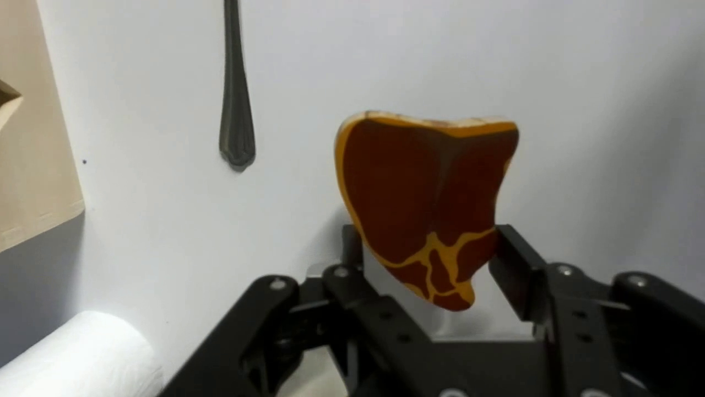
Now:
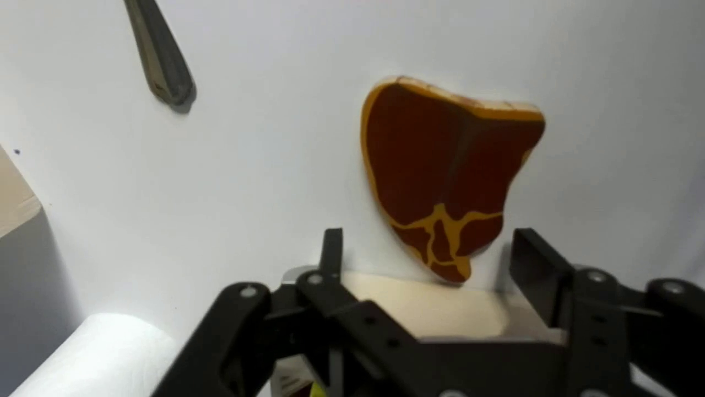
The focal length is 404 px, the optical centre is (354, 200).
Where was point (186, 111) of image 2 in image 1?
[241, 170]
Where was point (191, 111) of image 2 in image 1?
[245, 171]
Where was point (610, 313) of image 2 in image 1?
on the gripper
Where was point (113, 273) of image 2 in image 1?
[123, 278]
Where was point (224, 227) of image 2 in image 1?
[238, 265]
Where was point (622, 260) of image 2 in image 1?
hidden
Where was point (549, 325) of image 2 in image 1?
on the gripper
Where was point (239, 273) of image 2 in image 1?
hidden
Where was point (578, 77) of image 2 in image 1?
[537, 228]
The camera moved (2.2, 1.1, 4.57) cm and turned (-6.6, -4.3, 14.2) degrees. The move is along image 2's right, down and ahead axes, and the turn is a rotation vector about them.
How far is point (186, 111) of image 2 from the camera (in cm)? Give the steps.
Match in image 1: (241, 170)
Lens distortion: small
With the camera's turn undone = (241, 170) rotated by (6.6, 4.3, -14.2) degrees = (262, 149)
Shift in x = 262 - 186 = 76 px
Pixels from centre = 262 - 354 = -92 px
Depth = (focal length × move right - pixels from centre × move ahead) / shift = (404 × 2.2 - (-92) × 4.57) / 76 = (888.8 - (-420.44)) / 76 = 1309.24 / 76 = 17.2 cm
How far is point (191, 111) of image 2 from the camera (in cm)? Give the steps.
Match in image 1: (245, 171)
Lens distortion: small
With the camera's turn undone = (245, 171) rotated by (6.6, 4.3, -14.2) degrees = (266, 149)
Shift in x = 266 - 191 = 75 px
Pixels from centre = 266 - 354 = -88 px
Depth = (focal length × move right - pixels from centre × move ahead) / shift = (404 × 2.2 - (-88) × 4.57) / 75 = (888.8 - (-402.16)) / 75 = 1290.96 / 75 = 17.2 cm
